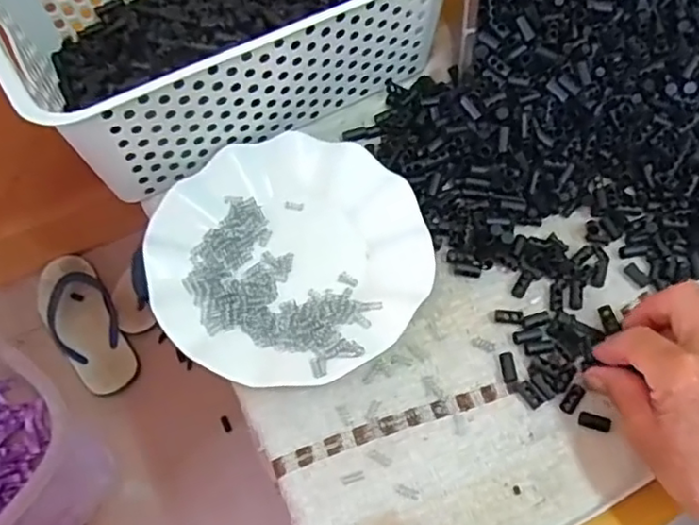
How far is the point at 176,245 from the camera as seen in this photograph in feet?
1.386

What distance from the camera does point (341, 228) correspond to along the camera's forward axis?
0.440 meters

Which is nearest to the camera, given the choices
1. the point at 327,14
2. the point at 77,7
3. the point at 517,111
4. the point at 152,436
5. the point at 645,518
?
the point at 645,518

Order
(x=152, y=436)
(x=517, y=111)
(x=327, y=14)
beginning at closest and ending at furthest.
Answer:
(x=327, y=14) < (x=517, y=111) < (x=152, y=436)

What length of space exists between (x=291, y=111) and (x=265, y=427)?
0.226 meters

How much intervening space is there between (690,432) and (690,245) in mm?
172

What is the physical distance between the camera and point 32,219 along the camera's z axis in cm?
90.8

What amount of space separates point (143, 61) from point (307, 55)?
116 mm

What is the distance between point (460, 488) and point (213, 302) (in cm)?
19.4

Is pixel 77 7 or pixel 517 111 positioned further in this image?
pixel 77 7

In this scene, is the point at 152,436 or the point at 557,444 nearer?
the point at 557,444

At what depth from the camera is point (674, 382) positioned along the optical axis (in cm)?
30.7

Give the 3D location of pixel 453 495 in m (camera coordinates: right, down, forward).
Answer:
(0.062, 0.139, 0.364)

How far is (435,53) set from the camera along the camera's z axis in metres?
0.498

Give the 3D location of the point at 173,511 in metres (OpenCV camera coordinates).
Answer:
(-0.239, 0.338, 0.849)

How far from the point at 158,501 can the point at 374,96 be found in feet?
2.112

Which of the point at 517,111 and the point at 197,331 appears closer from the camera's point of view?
the point at 197,331

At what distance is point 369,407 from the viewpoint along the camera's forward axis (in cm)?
38.6

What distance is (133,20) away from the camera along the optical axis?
475 millimetres

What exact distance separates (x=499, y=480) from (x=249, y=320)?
0.606ft

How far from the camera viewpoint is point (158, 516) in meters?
0.840

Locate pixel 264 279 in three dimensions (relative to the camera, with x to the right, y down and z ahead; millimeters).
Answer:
(-58, 11, 421)

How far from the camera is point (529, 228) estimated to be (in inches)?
17.33
